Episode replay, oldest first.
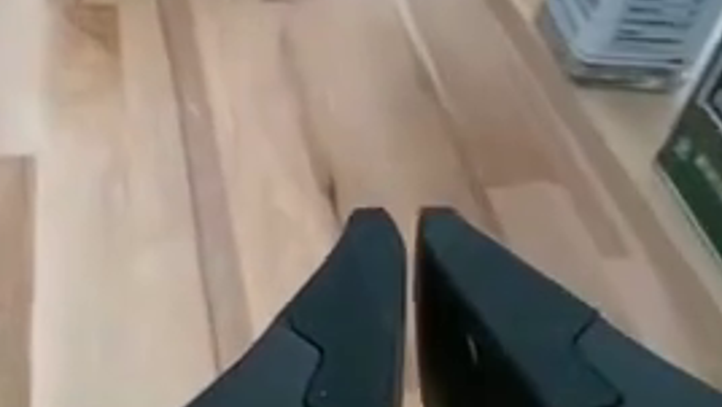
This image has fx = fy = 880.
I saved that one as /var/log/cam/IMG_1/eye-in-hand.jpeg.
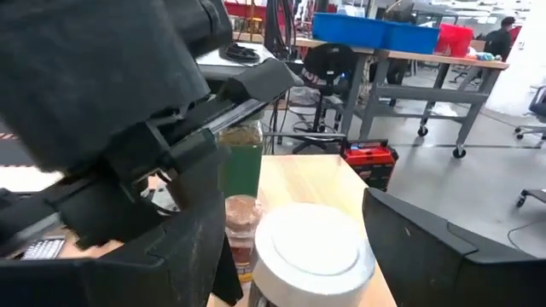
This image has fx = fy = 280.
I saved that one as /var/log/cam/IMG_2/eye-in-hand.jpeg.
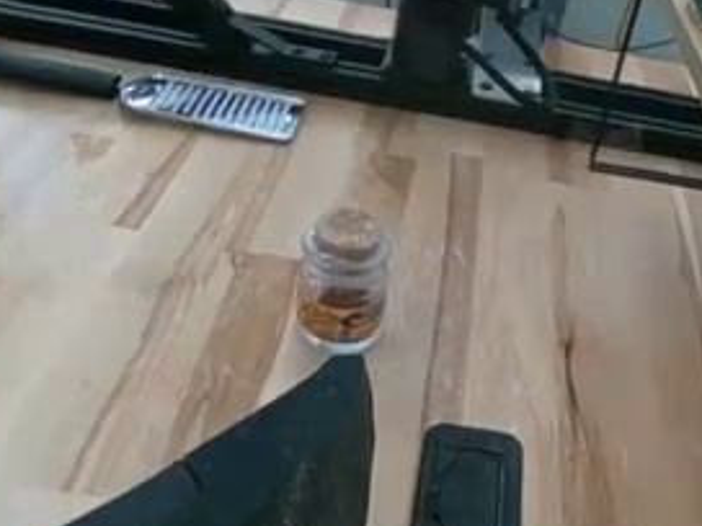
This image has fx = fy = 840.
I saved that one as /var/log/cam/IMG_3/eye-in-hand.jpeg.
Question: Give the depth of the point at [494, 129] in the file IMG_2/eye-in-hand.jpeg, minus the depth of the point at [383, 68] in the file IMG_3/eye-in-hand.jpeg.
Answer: 3276 mm.

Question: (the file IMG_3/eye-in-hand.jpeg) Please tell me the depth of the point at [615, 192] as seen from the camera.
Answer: 545 mm.

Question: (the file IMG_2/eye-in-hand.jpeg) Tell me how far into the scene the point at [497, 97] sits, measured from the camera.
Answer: 4150 mm.

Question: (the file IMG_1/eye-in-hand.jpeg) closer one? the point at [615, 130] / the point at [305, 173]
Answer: The point at [615, 130].

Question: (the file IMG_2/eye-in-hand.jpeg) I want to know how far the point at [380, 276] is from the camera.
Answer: 226 mm.

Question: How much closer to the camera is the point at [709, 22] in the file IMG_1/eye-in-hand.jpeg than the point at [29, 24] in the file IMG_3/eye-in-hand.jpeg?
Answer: 361 mm.

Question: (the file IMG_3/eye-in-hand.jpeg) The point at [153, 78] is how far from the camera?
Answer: 597 mm.

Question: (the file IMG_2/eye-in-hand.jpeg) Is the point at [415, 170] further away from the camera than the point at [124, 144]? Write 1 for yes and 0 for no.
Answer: 1

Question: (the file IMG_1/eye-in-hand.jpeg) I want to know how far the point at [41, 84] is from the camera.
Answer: 448 mm.

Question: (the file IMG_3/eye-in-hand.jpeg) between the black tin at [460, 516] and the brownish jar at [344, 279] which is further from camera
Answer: The brownish jar.

